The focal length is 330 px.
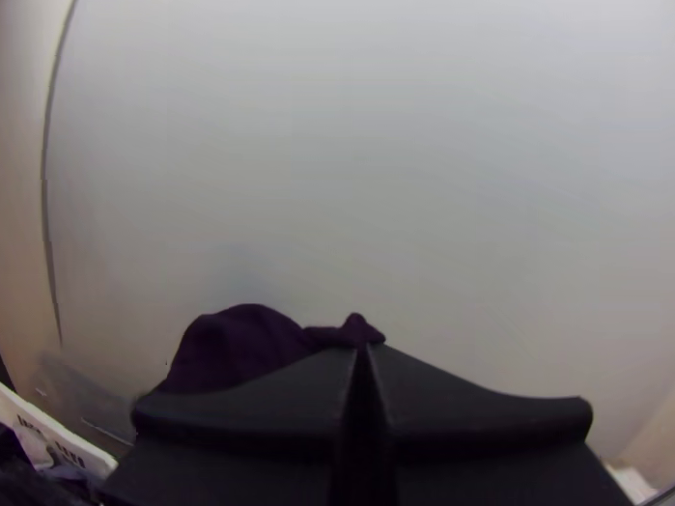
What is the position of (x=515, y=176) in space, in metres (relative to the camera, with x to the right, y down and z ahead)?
(0.274, -0.121, 0.455)

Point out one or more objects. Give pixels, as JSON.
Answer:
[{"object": "dark shirt", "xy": [234, 347]}]

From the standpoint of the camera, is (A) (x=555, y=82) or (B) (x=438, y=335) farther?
(B) (x=438, y=335)

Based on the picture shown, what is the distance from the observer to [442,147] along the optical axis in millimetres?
450

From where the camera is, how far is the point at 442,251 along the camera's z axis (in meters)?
0.506

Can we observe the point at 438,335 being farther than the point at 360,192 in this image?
Yes

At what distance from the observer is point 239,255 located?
525mm

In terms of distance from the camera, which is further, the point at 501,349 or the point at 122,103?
the point at 501,349

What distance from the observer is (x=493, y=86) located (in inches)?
16.12

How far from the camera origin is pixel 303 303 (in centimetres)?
54.8

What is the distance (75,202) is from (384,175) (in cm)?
59.4

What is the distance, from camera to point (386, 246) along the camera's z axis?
50.8 centimetres

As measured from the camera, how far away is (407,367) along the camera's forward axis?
2.78 inches

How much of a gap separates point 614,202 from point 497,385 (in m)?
0.438

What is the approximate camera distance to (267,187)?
486mm

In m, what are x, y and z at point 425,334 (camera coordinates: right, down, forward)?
(0.153, 0.143, 0.559)

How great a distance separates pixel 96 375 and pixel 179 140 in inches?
24.97

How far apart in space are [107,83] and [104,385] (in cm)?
69.8
